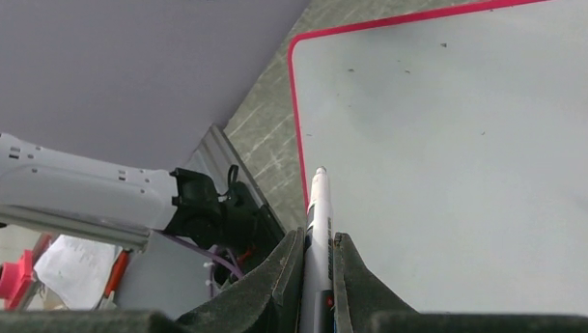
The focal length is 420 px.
Operator: In this image, is pixel x=509, y=42 over 50 cm away from the camera? True or false?
Robot: false
Operator: What is the distance between the camera and pixel x=106, y=128 (centimeters)? A rough figure will do. Just the number.
Robot: 79
Operator: How far back from the lens is pixel x=496, y=81 (centimeters)? A rough figure will do. Just the number.
Robot: 27
Operator: Less than 20 cm from the camera: is that where the white marker at pixel x=319, y=223 is? True or false?
Robot: true
Operator: Tell me by how much pixel x=188, y=132 is farther from the camera than pixel x=496, y=110. I need it in centimeters. A rough figure will do. Just the number.
Robot: 59
Operator: What is the depth value of pixel x=173, y=146 (centimeters)? A rough figure will do. Just the number.
Robot: 86
Operator: Need depth of pixel x=263, y=267 from the camera. I need it in centimeters. A rough figure will do. Just the number.
Robot: 11
